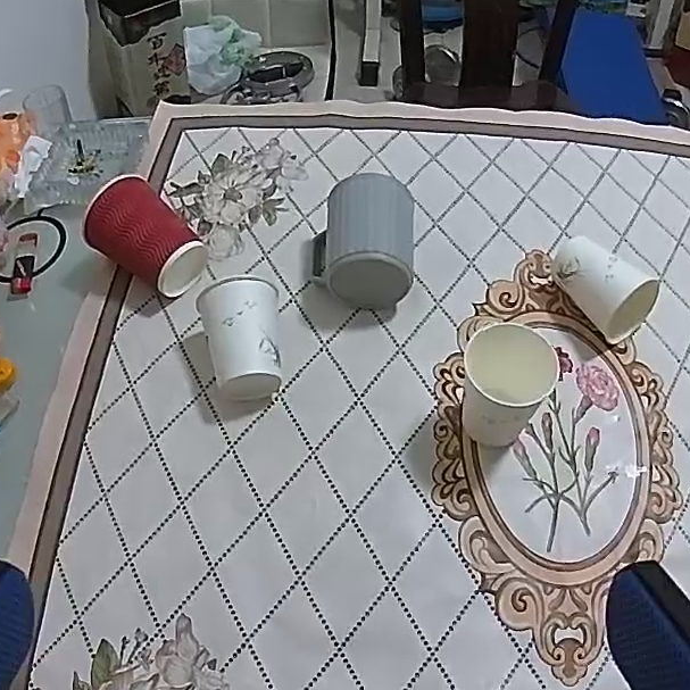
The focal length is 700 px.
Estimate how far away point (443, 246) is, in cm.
69.3
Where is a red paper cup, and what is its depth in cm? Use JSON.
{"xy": [130, 223], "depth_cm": 63.6}
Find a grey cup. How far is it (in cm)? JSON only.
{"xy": [364, 254], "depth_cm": 59.2}
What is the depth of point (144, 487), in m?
0.563
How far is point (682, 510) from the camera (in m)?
0.518
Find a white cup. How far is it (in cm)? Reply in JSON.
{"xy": [509, 362], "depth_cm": 51.2}
